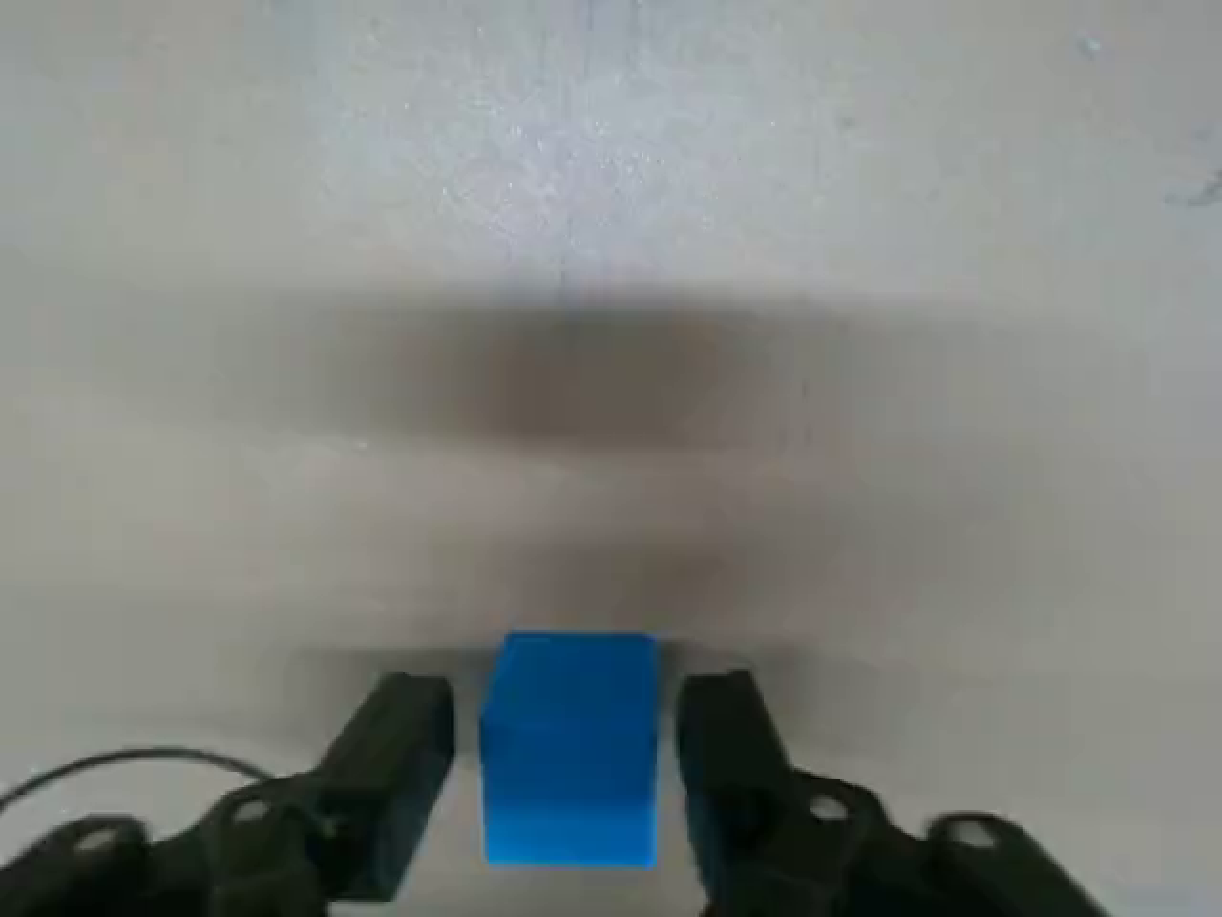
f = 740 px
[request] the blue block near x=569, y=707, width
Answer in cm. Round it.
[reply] 3
